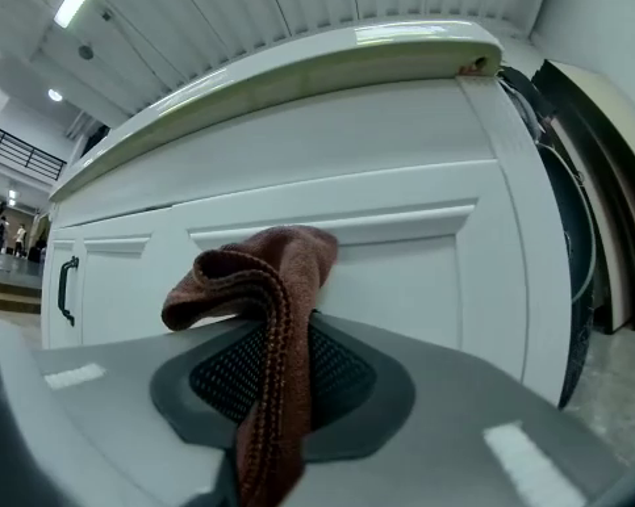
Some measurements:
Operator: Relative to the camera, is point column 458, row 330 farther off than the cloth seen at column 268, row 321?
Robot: yes
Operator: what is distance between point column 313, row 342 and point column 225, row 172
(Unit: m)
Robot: 0.160 metres
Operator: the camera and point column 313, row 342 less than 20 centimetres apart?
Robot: yes
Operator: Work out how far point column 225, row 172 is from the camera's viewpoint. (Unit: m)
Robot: 0.163 metres
